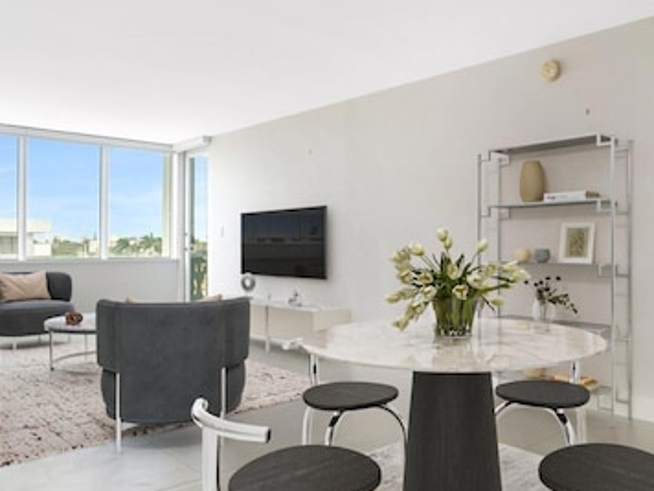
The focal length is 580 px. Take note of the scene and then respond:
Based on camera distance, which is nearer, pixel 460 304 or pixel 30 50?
pixel 460 304

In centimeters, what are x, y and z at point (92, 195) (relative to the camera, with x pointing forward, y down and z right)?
(829, -70, -328)

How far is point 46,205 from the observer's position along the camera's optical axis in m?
7.87

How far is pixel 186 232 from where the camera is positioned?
8.70 meters

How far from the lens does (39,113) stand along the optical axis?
6673 mm

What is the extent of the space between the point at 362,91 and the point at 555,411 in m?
3.99

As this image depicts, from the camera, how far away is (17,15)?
3802 millimetres

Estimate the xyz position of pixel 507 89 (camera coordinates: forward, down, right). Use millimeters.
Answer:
(4362, -1196, 1389)

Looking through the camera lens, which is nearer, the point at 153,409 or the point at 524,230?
the point at 153,409

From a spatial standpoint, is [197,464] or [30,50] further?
[30,50]

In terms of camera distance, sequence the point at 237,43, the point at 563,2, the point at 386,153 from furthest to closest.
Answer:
1. the point at 386,153
2. the point at 237,43
3. the point at 563,2

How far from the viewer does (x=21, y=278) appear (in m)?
6.49

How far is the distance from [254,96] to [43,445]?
372 centimetres

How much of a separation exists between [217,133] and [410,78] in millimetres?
3384

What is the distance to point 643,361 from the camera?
3651 mm

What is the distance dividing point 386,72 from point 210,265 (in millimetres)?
4057

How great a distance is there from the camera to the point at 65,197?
8.04 metres

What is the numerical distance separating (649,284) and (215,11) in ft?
10.7

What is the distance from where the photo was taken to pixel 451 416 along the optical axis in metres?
1.85

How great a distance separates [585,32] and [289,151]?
3.50m

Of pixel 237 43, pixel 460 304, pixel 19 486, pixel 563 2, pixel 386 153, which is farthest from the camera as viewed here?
pixel 386 153

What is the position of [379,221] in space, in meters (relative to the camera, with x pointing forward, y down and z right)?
(5.45, -0.23, 0.50)

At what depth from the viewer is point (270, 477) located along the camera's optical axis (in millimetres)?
1491
